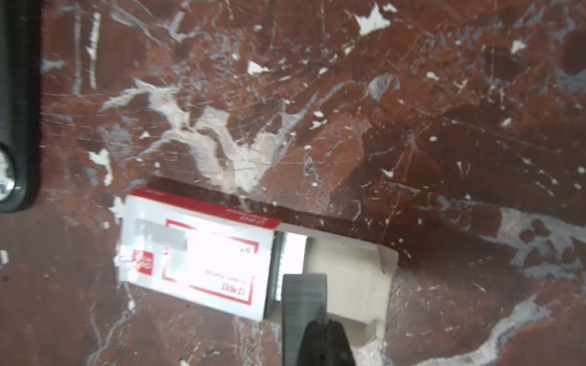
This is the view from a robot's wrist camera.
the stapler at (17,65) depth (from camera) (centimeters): 15.9
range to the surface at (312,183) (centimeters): 13.4
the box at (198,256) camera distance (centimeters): 14.4
